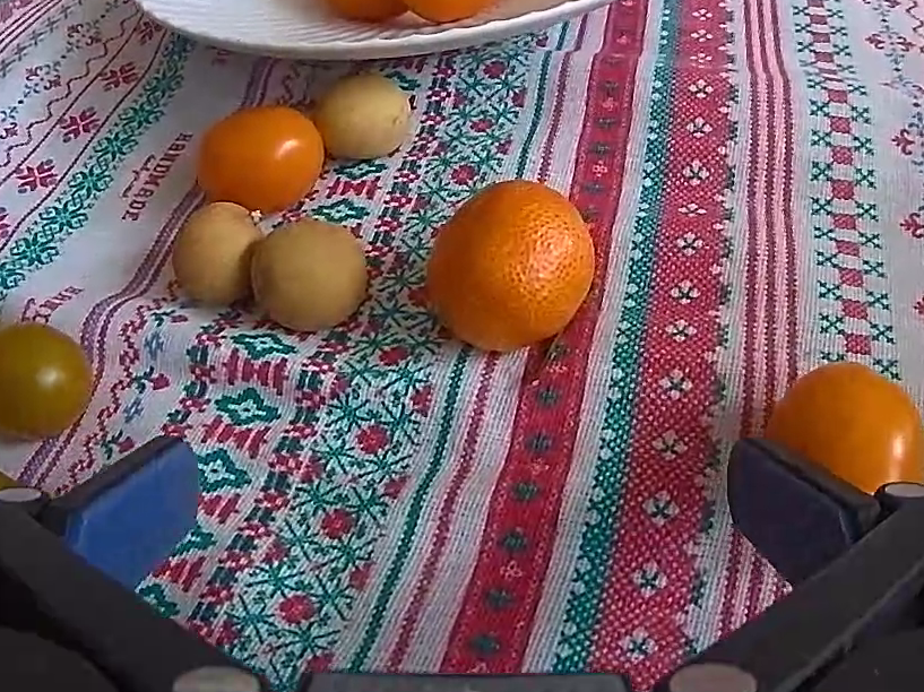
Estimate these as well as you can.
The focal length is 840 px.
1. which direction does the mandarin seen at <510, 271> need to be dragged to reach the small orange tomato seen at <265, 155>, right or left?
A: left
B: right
A
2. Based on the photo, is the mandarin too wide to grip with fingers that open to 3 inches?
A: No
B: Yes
A
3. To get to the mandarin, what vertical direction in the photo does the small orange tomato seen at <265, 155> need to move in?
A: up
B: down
B
